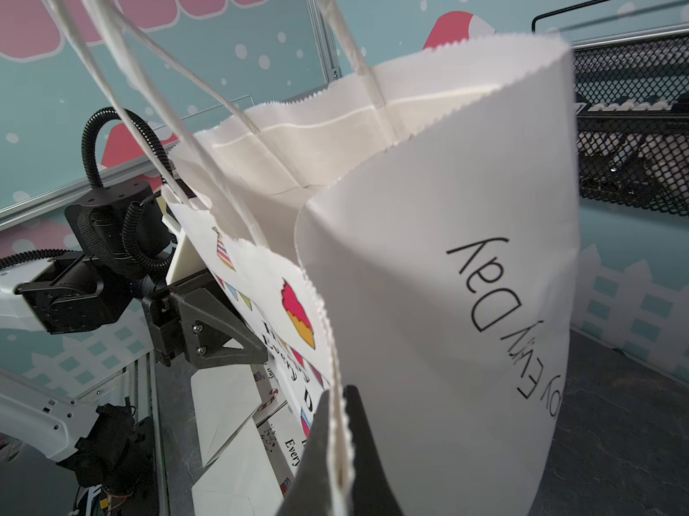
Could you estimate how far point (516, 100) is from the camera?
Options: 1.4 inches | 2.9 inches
2.9 inches
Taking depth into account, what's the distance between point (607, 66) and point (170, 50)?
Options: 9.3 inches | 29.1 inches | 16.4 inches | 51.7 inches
29.1 inches
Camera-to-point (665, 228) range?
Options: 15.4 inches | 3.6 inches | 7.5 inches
15.4 inches
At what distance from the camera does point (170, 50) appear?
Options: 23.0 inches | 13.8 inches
23.0 inches
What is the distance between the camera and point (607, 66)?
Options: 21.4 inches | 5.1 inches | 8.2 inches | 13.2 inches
13.2 inches
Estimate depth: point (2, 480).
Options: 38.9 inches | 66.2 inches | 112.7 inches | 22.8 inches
22.8 inches
